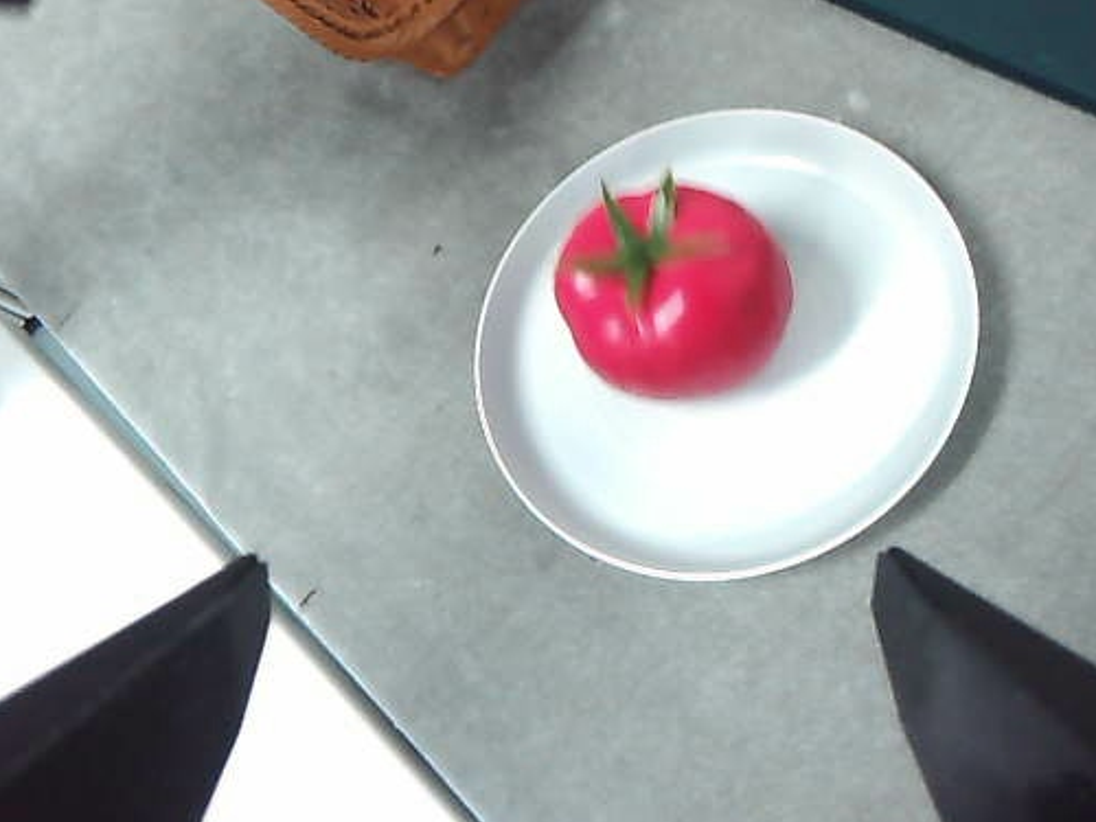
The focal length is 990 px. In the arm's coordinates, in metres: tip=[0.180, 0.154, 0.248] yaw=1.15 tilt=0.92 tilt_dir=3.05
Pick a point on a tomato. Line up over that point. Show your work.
Tomato: pixel (674, 283)
Going straight down, the gripper lands at: (849, 755)
Error right in the picture ≈ -0.029 m
Error up in the picture ≈ 0.138 m
Picture right, in the arm's axes = (cos(yaw), sin(yaw)) = (cos(1.15), sin(1.15)) = (0.408, 0.913)
Picture up, in the arm's axes = (-sin(yaw), cos(yaw)) = (-0.913, 0.408)
Move = error right × picture right + error up × picture up = -0.029 × (0.408, 0.913) + 0.138 × (-0.913, 0.408) = (-0.138, 0.030) m
Goal = tip + move = (0.180, 0.154) + (-0.138, 0.030) = (0.042, 0.184) m
Distance to move = √((-0.138)² + 0.030²) = 0.141 m
Lined up before moving (within 0.02 m)? 0.141 ≥ 0.02, so no
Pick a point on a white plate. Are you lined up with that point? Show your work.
White plate: pixel (733, 485)
Going straight down, the gripper lands at: (849, 755)
Error right in the picture ≈ -0.028 m
Error up in the picture ≈ 0.088 m
Picture right, in the arm's axes = (cos(yaw), sin(yaw)) = (cos(1.15), sin(1.15)) = (0.408, 0.913)
Picture up, in the arm's axes = (-sin(yaw), cos(yaw)) = (-0.913, 0.408)
Move = error right × picture right + error up × picture up = -0.028 × (0.408, 0.913) + 0.088 × (-0.913, 0.408) = (-0.092, 0.010) m
Goal = tip + move = (0.180, 0.154) + (-0.092, 0.010) = (0.088, 0.164) m
Distance to move = √((-0.092)² + 0.010²) = 0.093 m
Lined up (within 0.02 m)? 0.093 ≥ 0.02, so no
